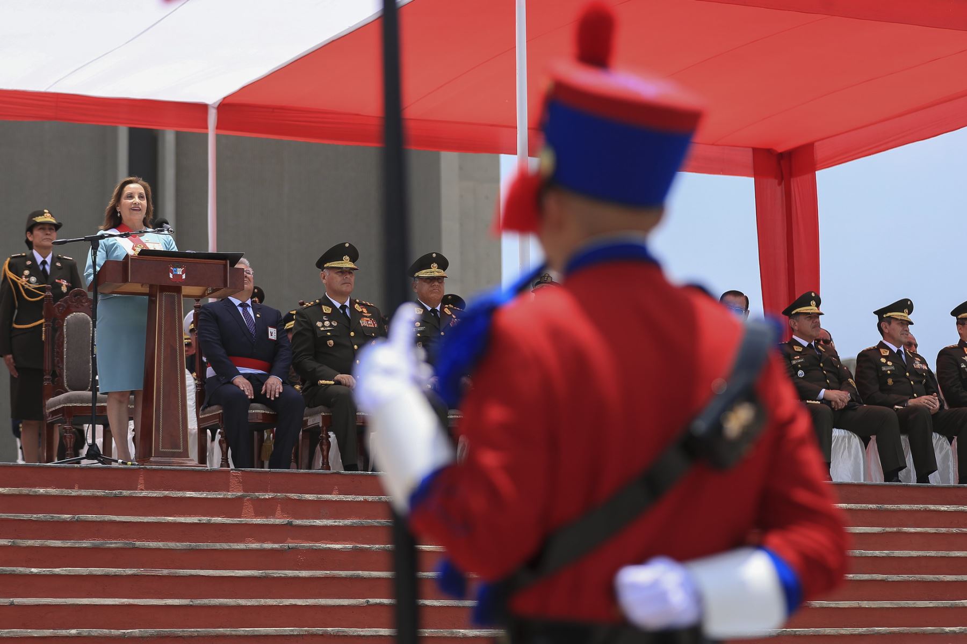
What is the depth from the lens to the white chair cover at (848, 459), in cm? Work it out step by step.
Opposite edges: (848, 430), (847, 482)
True size across the line of sight ≈ 29.7 cm
Size in pixels = sqrt((848 - 847)^2 + (482 - 430)^2) = 52 px
Focal length ≈ 2550 px
Depth = focal length * true size / size in pixels = 2550 * 29.7 / 52 = 1456.4 cm
